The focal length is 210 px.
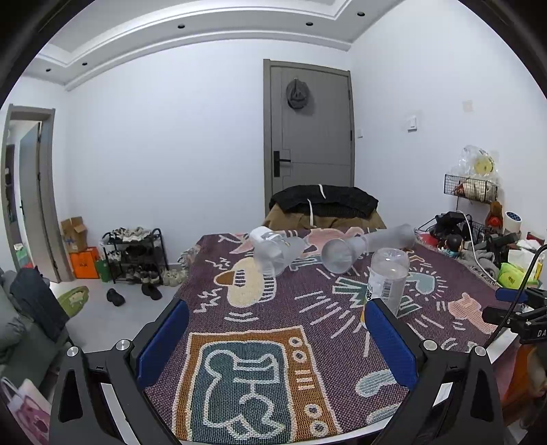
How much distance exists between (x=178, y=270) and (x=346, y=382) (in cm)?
199.9

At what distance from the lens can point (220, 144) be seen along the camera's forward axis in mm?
1655

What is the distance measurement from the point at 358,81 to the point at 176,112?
1708 millimetres

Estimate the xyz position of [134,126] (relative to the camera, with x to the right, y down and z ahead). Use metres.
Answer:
(-1.313, -1.039, 1.433)

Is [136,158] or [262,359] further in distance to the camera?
[136,158]

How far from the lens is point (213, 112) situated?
1549 millimetres

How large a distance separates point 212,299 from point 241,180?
1.542 meters

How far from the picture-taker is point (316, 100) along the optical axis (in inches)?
64.32

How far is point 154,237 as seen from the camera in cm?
168.5

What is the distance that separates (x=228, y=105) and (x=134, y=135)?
926 mm

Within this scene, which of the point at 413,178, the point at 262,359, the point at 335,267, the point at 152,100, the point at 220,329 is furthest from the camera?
the point at 152,100

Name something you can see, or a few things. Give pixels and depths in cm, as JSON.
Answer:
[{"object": "shoe rack", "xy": [134, 253], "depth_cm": 163.7}]

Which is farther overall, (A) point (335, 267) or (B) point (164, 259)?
(B) point (164, 259)

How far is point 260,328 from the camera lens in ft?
1.040

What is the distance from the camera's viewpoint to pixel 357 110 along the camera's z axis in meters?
1.630

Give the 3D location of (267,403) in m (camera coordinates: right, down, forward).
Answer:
(-0.009, 0.190, 0.188)

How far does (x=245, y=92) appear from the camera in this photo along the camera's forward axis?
1531 millimetres

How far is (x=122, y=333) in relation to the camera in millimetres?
1092
